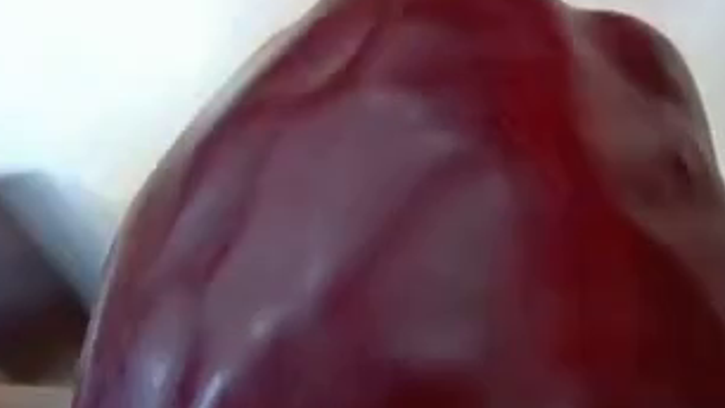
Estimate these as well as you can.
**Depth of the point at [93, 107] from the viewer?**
0.318 m

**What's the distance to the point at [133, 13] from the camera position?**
0.325 m

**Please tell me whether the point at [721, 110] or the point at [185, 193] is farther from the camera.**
The point at [721, 110]

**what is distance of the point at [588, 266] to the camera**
0.057 m

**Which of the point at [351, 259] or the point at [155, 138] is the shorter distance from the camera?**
The point at [351, 259]

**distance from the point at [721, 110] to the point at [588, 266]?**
0.216 m

